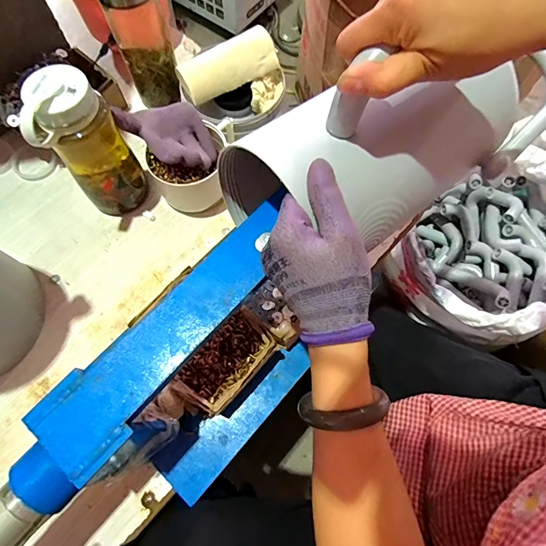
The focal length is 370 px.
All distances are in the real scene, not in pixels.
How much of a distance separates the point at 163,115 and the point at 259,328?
1.037 ft

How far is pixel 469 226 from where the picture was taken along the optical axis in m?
0.815

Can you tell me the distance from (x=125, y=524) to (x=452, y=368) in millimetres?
471

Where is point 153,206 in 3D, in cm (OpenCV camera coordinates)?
(-17.3, -9.7, 53.2)

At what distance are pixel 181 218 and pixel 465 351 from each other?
18.51 inches

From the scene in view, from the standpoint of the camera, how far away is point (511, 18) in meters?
0.215

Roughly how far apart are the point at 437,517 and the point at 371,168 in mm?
378

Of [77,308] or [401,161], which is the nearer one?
[401,161]

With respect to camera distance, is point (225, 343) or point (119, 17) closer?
point (225, 343)

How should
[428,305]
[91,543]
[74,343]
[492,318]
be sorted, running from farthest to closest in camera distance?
[428,305], [492,318], [74,343], [91,543]

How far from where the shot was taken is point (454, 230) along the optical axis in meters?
0.845

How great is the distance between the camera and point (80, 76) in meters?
0.383

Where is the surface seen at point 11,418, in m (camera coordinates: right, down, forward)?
(-0.306, 0.170, 0.429)

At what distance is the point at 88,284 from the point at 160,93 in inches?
12.52

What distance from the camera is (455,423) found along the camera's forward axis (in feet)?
1.579

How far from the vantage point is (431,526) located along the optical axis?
1.318 ft

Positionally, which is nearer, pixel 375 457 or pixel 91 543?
pixel 375 457

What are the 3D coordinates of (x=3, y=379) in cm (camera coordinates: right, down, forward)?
(-32.7, 12.9, 44.5)

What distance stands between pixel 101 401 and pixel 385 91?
0.980ft

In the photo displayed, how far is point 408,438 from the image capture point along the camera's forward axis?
49.8 centimetres

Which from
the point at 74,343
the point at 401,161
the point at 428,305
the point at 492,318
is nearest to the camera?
the point at 401,161

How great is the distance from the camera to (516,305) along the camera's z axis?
75.2cm

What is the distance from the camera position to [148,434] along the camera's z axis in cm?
31.9
